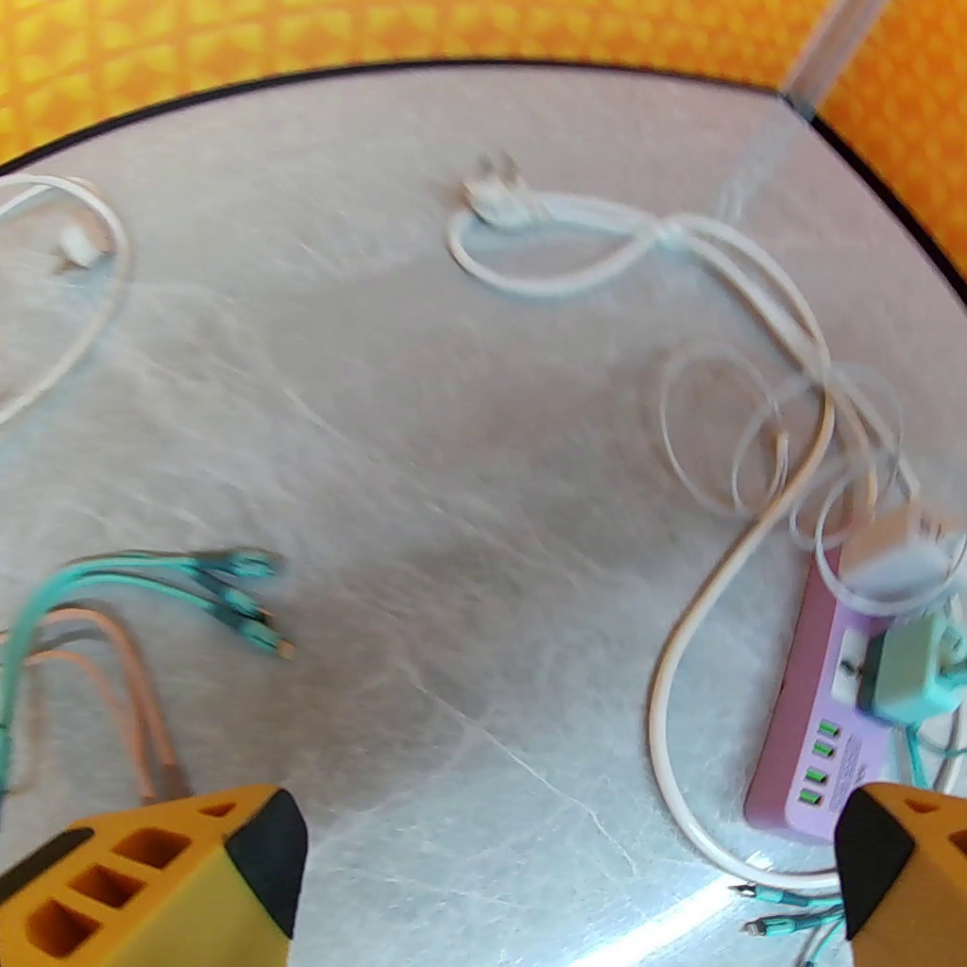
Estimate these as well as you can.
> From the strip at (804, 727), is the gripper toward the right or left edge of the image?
Left.
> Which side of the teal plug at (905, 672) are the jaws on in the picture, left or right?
Left.
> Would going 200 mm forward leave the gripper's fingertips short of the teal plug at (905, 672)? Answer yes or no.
No.
